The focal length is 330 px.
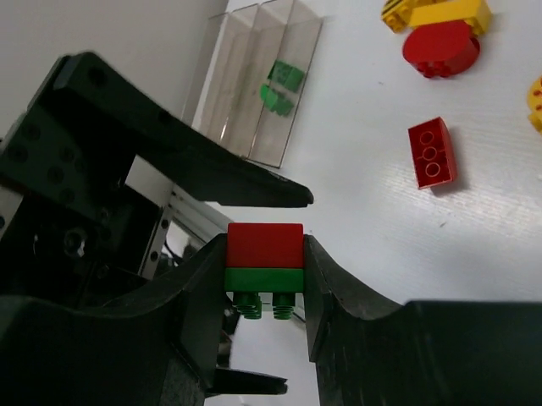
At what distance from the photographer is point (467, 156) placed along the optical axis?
0.303 metres

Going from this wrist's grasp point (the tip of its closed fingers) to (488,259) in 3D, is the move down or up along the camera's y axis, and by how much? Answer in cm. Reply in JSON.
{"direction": "down", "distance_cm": 3.1}

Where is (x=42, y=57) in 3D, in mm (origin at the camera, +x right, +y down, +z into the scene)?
(-406, -246, 567)

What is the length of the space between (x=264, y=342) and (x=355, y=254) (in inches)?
7.18

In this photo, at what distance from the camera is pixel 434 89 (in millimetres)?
335

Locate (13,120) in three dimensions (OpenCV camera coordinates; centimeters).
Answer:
(-45.3, -13.7, 56.1)

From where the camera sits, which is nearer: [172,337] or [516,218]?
[172,337]

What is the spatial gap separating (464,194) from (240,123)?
385 millimetres

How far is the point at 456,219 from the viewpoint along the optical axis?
301 mm

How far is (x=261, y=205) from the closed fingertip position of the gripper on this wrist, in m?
0.040

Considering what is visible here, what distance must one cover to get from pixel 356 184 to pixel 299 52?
0.772 feet

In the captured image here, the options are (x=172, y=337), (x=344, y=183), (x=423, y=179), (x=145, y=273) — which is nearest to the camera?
(x=172, y=337)

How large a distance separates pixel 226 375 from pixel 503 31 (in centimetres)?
35.6

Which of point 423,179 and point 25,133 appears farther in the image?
point 423,179

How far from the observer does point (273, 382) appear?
13.6 centimetres

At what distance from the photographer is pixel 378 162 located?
368mm

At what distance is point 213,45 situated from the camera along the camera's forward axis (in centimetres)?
71.3

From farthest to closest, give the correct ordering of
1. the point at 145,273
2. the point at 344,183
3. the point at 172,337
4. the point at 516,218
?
the point at 344,183 > the point at 516,218 > the point at 145,273 > the point at 172,337

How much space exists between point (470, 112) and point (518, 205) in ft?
0.317

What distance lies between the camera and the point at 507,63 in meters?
0.290

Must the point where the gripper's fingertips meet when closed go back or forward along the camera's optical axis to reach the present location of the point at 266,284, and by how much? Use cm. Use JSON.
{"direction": "back", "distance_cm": 2.0}

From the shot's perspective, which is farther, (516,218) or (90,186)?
(516,218)

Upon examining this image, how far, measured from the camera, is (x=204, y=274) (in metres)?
0.098

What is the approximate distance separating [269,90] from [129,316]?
0.416m

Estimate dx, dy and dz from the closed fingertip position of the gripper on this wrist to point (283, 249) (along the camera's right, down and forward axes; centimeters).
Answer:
(0.8, 0.1, -1.4)

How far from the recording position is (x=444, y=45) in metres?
0.302

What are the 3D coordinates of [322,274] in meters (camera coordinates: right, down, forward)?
(0.013, 0.022, 0.097)
